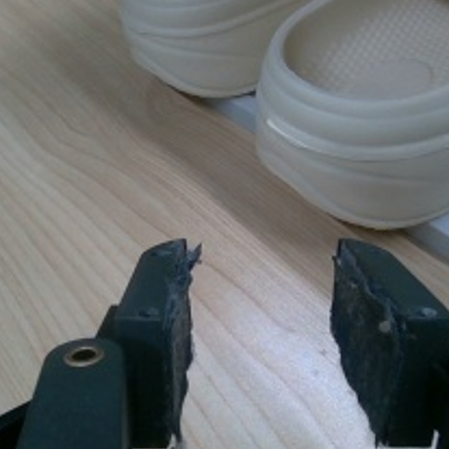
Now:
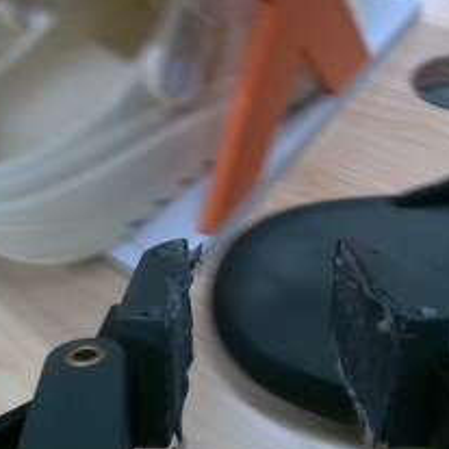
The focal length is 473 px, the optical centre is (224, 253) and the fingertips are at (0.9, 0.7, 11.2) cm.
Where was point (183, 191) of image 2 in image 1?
out of view
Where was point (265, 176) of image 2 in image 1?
out of view
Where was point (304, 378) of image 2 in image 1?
out of view
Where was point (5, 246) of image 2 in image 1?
[333, 195]
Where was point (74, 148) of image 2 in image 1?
out of view
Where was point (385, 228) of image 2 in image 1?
out of view
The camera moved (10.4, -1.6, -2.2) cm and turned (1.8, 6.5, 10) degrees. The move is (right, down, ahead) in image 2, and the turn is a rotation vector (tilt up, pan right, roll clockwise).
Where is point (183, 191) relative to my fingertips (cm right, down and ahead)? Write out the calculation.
Match in image 1: out of view, so can't triangulate
Depth by eye ≈ 22.2 cm
Right of the camera = (x - centre x) × depth / focal length = (183 - 224) × 22.2 / 473 = -1.9 cm
Down from the camera = (y - centre y) × depth / focal length = (191 - 253) × 22.2 / 473 = -2.9 cm
Offset = (right, down, depth) - fingertips = (-1.9, -2.9, 22.2) - (0.9, 0.7, 11.2) = (-2.8, -3.6, 11.0) cm
Between the fingers? no
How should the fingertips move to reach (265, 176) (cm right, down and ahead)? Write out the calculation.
Match in image 1: out of view, so can't triangulate
Depth by eye ≈ 22.2 cm
Right of the camera = (x - centre x) × depth / focal length = (265 - 224) × 22.2 / 473 = 1.9 cm
Down from the camera = (y - centre y) × depth / focal length = (176 - 253) × 22.2 / 473 = -3.6 cm
Offset = (right, down, depth) - fingertips = (1.9, -3.6, 22.2) - (0.9, 0.7, 11.2) = (1.0, -4.3, 11.0) cm
Between the fingers? no
